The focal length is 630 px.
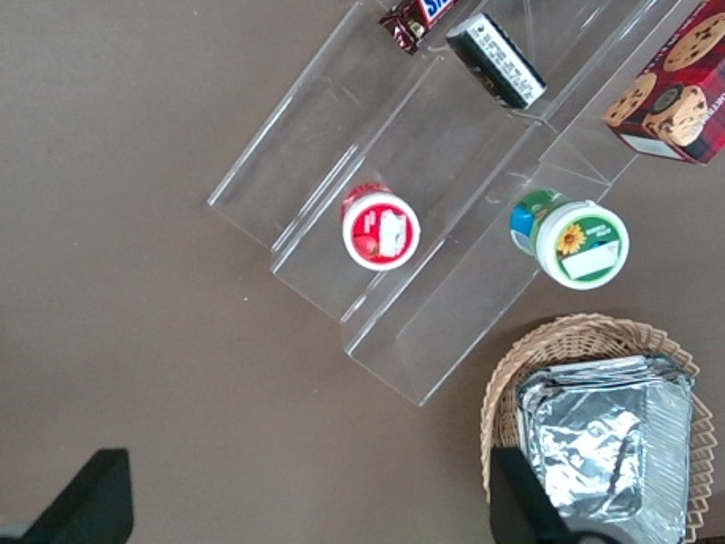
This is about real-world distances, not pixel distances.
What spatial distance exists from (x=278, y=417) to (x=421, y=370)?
180 mm

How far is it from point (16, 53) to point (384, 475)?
21.32 inches

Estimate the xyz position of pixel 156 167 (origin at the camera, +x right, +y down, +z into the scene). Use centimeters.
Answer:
(-19.2, -9.8, 57.8)

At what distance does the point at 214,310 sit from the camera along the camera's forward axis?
2.037ft

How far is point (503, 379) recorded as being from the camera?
2.043 ft

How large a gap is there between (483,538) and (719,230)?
410mm

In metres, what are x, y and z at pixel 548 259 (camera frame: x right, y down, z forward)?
(0.112, -0.008, 0.381)

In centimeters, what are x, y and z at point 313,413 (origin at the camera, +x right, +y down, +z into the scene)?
(-5.1, 14.5, 65.8)

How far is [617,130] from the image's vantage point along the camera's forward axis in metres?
0.418

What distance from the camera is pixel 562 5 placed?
556 mm

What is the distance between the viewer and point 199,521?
684 mm

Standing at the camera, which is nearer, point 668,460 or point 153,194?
point 153,194

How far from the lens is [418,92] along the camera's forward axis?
573mm

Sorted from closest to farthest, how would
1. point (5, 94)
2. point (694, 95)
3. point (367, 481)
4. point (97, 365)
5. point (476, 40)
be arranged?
point (694, 95) < point (476, 40) < point (5, 94) < point (97, 365) < point (367, 481)

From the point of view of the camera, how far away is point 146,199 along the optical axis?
1.921 ft

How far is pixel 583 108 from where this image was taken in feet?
1.560

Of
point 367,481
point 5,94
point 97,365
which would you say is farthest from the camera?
point 367,481

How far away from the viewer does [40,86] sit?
0.550m

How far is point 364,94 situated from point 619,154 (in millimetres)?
230

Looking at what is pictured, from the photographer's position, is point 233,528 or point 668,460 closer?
point 668,460

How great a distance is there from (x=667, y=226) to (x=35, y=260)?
2.011ft

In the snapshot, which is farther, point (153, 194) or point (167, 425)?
point (167, 425)

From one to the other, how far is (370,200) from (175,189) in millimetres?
264
